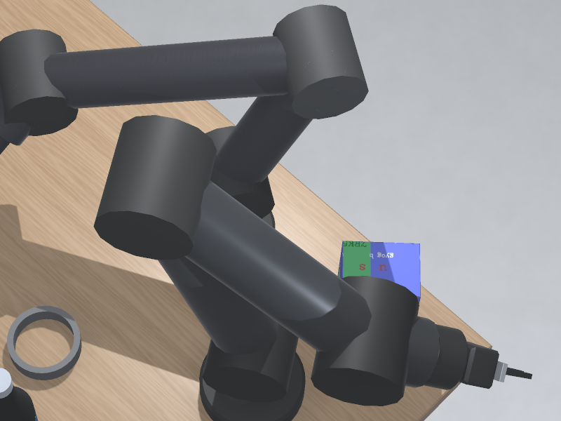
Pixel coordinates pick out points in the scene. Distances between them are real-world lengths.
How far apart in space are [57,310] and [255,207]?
0.974 feet

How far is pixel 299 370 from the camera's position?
2054mm

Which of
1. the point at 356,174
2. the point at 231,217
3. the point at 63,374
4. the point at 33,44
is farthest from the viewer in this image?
the point at 356,174

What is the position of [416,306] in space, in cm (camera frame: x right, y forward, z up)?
(14.8, 179.7, -10.4)

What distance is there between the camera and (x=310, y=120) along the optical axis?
1885mm

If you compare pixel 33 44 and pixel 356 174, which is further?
pixel 356 174

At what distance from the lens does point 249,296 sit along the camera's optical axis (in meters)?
1.70

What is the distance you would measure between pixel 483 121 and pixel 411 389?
103.1cm

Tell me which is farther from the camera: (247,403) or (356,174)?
(356,174)

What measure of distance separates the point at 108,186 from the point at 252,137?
0.34 metres

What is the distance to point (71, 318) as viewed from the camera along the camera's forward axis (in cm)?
208.8

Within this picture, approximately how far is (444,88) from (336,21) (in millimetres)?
1252

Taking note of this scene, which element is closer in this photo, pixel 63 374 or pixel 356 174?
pixel 63 374

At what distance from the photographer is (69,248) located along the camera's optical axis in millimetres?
2161

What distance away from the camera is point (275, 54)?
1820 millimetres

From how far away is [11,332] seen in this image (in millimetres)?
2078

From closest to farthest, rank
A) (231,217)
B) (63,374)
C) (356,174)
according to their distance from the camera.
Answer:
(231,217) → (63,374) → (356,174)

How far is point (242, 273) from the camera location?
65.85 inches

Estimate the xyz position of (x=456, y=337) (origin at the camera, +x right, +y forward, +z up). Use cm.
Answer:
(19.2, 180.8, -13.9)

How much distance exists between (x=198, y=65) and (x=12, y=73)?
0.762 feet

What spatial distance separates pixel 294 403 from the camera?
2.03 meters

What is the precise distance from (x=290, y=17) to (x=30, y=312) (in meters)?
0.55

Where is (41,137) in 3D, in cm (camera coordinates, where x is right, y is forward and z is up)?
(-32.3, 223.5, 9.8)
